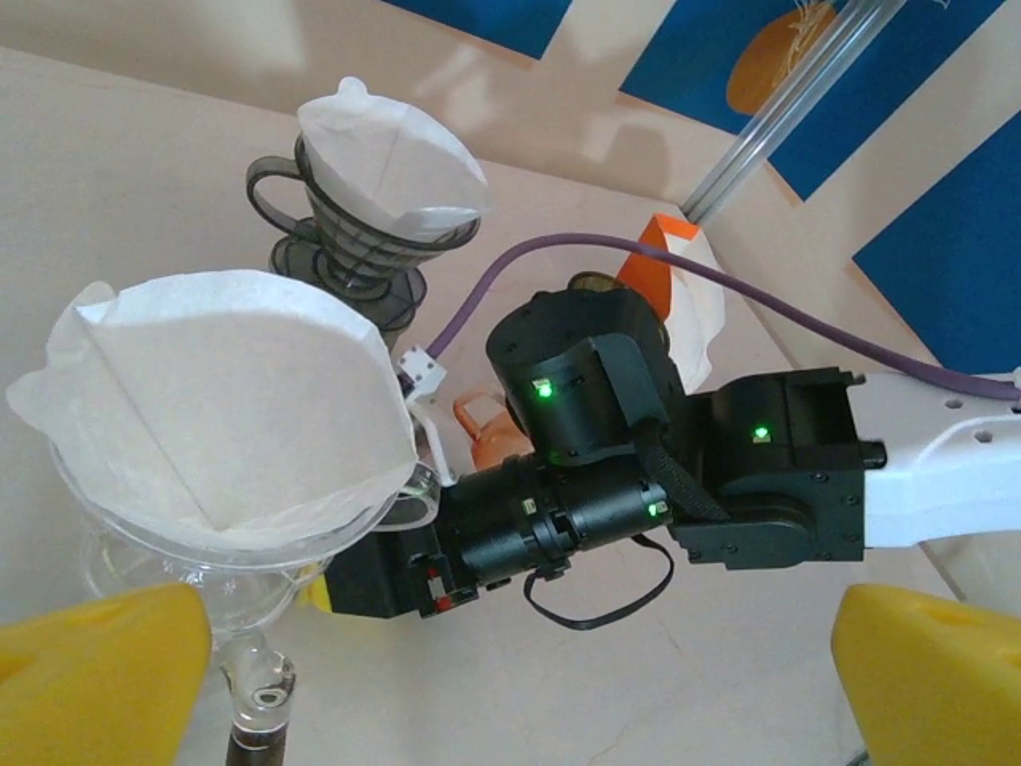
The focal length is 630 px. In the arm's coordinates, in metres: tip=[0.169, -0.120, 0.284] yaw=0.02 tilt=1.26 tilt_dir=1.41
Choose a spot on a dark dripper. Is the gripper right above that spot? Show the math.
Dark dripper: at (343, 240)
Spot straight below the gripper: below the picture
Gap right in the picture ≈ -0.037 m
Gap up in the picture ≈ 0.240 m
Picture right, in the arm's axes = (cos(yaw), sin(yaw)) = (cos(0.02), sin(0.02)) = (1.000, 0.020)
Picture up, in the arm's axes = (-sin(yaw), cos(yaw)) = (-0.020, 1.000)
Move = gap right · picture right + gap up · picture up = -0.037 · (1.000, 0.020) + 0.240 · (-0.020, 1.000) = (-0.042, 0.239) m
Target = tip + move = (0.169, -0.120) + (-0.042, 0.239) = (0.127, 0.119) m
Length of the move = √((-0.042)² + 0.239²) = 0.243 m
Lined up (within 0.02 m)? 0.243 ≥ 0.02, so no
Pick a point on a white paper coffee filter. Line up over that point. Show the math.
White paper coffee filter: at (224, 399)
Spot straight below the gripper: below the picture
Gap right in the picture ≈ -0.058 m
Gap up in the picture ≈ 0.097 m
Picture right, in the arm's axes = (cos(yaw), sin(yaw)) = (cos(0.02), sin(0.02)) = (1.000, 0.020)
Picture up, in the arm's axes = (-sin(yaw), cos(yaw)) = (-0.020, 1.000)
Move = gap right · picture right + gap up · picture up = -0.058 · (1.000, 0.020) + 0.097 · (-0.020, 1.000) = (-0.060, 0.096) m
Target = tip + move = (0.169, -0.120) + (-0.060, 0.096) = (0.109, -0.024) m
Length of the move = √((-0.060)² + 0.096²) = 0.113 m
Lined up to begin with (within 0.02 m)? 0.113 ≥ 0.02, so no
